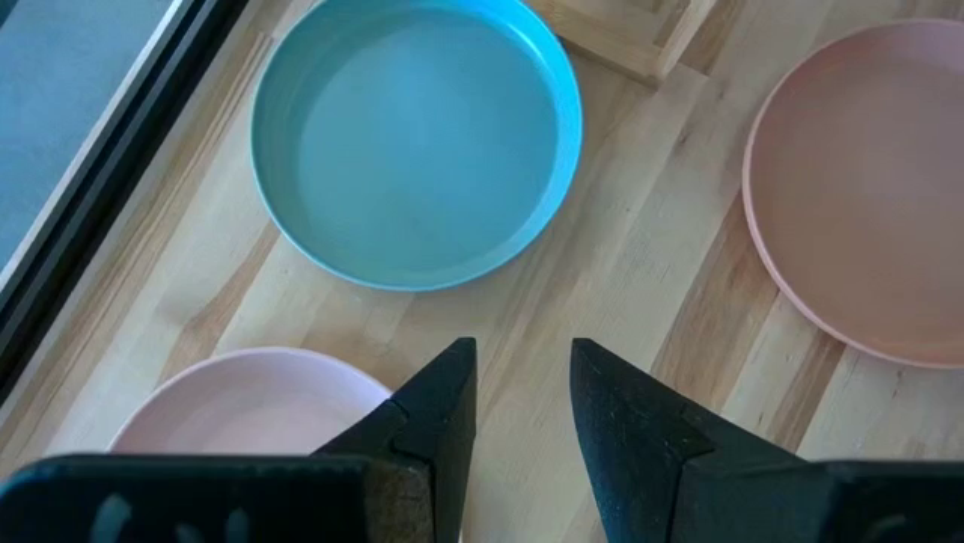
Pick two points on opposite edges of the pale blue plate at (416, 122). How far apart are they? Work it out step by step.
Physical size ≈ 18.6 cm
Edge pixels: (252, 145), (579, 145)
Size in pixels = 579 - 252 = 327 px
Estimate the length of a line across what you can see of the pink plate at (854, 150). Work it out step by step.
Physical size ≈ 17.4 cm
Edge pixels: (854, 35), (854, 344)
Size in pixels = 344 - 35 = 309 px
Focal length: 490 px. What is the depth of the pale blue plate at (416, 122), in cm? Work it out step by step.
Distance from the camera = focal length · physical size / size in pixels = 490 · 18.6 / 327 = 27.9 cm
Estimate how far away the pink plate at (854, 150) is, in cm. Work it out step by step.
Distance from the camera = focal length · physical size / size in pixels = 490 · 17.4 / 309 = 27.6 cm
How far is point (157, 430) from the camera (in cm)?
26.3
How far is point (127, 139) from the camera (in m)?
0.28
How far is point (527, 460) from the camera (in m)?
0.27
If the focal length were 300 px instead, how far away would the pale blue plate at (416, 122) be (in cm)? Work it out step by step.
Distance from the camera = focal length · physical size / size in pixels = 300 · 18.6 / 327 = 17.1 cm
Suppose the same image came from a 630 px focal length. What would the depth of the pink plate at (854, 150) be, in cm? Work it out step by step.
Distance from the camera = focal length · physical size / size in pixels = 630 · 17.4 / 309 = 35.5 cm
